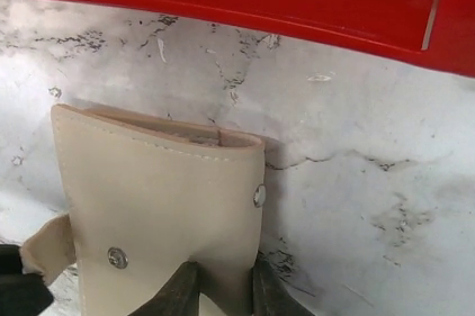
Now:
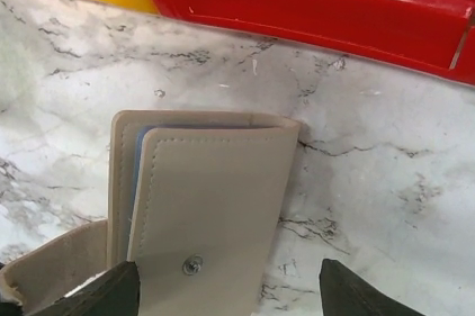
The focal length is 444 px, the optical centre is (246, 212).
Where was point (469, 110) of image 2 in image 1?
[469, 100]
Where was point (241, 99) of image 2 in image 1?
[152, 96]
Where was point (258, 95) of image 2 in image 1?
[171, 89]
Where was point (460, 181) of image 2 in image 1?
[459, 204]
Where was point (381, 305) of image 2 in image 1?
on the gripper
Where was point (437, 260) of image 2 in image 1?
[430, 307]
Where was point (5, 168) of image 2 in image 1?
out of view
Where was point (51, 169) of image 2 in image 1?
out of view
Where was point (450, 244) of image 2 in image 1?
[448, 288]
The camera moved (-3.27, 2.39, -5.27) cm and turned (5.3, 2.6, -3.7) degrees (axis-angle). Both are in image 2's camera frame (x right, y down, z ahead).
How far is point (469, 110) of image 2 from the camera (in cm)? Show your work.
Same point in image 1: (469, 100)
Lens distortion: small
Without the rotation = (469, 100) rotated by (-5.3, -2.6, 3.7) degrees = (446, 158)
Shift in y = 158 - 110 = 48 px
Pixels from centre = 158 - 212 = -54 px
Depth = (focal length × move down - pixels from centre × move ahead) / shift = (444 × 2.39 - (-54) × (-5.27)) / 48 = (1061.16 - 284.58) / 48 = 776.58 / 48 = 16.2 cm
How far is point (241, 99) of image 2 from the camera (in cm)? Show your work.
Same point in image 1: (152, 96)
Lens distortion: small
Without the rotation = (152, 96) rotated by (-5.3, -2.6, 3.7) degrees = (139, 132)
Shift in x = 139 - 241 = -102 px
Pixels from centre = 139 - 246 = -107 px
Depth = (focal length × move right - pixels from centre × move ahead) / shift = (444 × (-3.27) - (-107) × (-5.27)) / (-102) = (-1451.88 - 563.89) / (-102) = -2015.77 / (-102) = 19.8 cm
